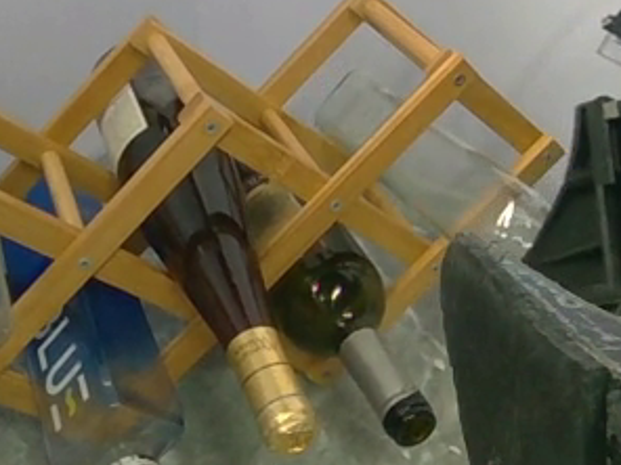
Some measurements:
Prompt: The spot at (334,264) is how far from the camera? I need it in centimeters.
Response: 58.3 centimeters, roughly.

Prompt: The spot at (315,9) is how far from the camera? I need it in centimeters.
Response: 86.2 centimeters, roughly.

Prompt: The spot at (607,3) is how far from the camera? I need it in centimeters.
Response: 72.5 centimeters, roughly.

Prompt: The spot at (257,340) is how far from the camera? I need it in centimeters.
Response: 47.9 centimeters, roughly.

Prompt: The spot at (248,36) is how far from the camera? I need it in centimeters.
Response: 92.2 centimeters, roughly.

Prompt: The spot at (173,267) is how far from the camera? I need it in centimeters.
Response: 53.0 centimeters, roughly.

